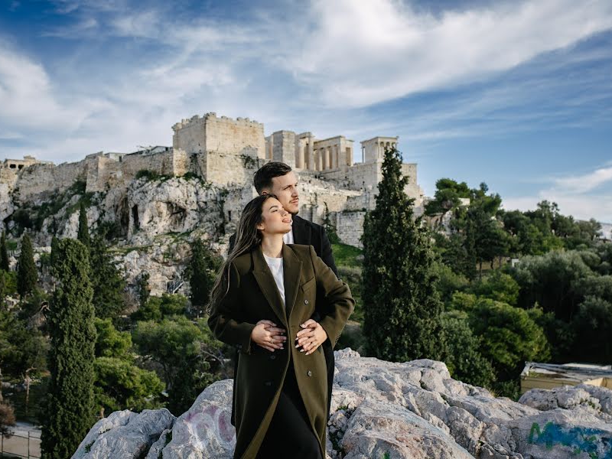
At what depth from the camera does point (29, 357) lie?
21.7 m

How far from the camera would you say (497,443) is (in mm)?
4456

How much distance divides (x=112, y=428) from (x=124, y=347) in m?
17.3

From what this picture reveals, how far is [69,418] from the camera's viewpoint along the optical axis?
44.1 ft

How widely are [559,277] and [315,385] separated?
857 inches

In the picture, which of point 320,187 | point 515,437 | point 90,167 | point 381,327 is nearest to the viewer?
point 515,437

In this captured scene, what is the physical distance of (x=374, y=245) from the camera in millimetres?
12942

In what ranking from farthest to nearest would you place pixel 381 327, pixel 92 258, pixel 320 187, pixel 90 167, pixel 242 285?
pixel 90 167 > pixel 320 187 > pixel 92 258 > pixel 381 327 > pixel 242 285

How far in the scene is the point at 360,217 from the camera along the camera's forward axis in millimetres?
33197

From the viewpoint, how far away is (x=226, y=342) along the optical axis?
3003mm

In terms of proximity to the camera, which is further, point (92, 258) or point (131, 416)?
point (92, 258)

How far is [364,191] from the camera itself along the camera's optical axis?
36.1 metres

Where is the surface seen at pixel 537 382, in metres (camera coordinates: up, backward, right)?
(-3.39, -12.01, 5.14)

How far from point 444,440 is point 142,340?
20813mm

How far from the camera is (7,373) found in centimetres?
2247

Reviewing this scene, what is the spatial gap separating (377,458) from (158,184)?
1365 inches

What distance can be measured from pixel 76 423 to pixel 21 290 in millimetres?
22003

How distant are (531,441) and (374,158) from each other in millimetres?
36073

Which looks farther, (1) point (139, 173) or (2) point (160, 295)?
(1) point (139, 173)

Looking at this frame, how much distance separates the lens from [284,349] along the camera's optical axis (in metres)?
2.91

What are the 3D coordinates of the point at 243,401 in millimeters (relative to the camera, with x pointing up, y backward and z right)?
(-953, -2981, -346)

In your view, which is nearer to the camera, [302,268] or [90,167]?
[302,268]

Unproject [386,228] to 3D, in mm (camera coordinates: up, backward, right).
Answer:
(28, -12890, 1929)
